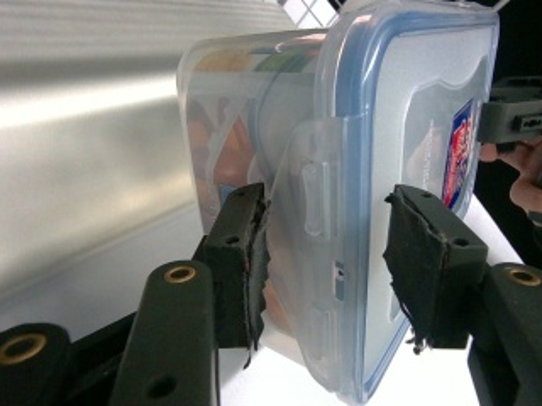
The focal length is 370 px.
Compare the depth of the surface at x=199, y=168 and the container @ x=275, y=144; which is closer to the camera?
container @ x=275, y=144

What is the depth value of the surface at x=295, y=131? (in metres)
0.094

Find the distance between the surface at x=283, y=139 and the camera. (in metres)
0.100

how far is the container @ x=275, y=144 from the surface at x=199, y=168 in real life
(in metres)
0.053

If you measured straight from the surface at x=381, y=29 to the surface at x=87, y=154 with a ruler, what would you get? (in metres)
0.147

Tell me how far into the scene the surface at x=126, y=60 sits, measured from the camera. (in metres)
0.220

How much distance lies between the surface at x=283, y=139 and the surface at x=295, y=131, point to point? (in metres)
0.006

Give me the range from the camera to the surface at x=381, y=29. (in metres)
0.086

